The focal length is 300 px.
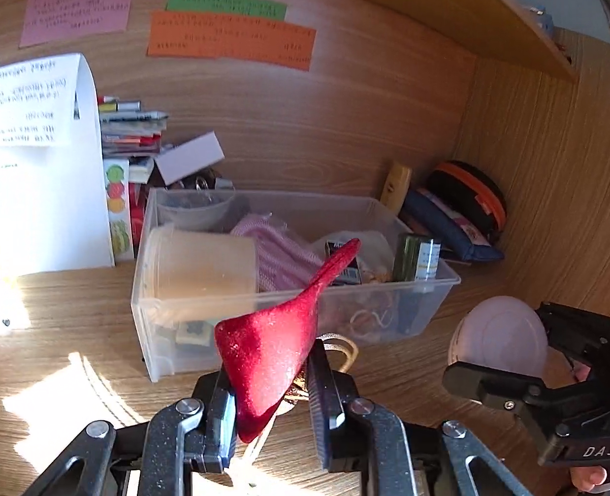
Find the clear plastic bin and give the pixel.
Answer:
[188, 344]

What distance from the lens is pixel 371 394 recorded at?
211mm

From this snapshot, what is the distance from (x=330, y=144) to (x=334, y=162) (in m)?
0.032

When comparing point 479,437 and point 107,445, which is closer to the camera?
point 107,445

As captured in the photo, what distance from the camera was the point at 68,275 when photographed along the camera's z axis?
240mm

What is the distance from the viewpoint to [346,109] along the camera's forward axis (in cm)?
41.1

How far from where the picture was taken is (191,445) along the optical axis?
62mm

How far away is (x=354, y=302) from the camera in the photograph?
0.654ft

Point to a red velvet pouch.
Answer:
[277, 344]

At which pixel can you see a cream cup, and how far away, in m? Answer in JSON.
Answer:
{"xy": [198, 265], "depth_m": 0.164}

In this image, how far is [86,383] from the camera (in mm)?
157

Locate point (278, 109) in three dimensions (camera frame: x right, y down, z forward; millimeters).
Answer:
(-31, -187, 376)

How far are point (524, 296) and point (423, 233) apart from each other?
0.203m

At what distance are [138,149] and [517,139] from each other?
529 mm

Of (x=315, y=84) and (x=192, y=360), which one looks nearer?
(x=192, y=360)

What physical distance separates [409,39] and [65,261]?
55.2 centimetres

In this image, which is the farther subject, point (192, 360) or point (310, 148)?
point (310, 148)

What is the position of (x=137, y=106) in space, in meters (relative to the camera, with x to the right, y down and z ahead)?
(-0.172, -0.155, 0.260)

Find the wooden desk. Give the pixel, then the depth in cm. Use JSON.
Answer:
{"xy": [41, 348], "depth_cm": 16.2}

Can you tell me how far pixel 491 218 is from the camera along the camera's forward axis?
39.9 cm

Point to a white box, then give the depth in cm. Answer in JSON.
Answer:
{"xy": [191, 156], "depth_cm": 29.8}

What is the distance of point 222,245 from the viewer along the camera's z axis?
17.9cm
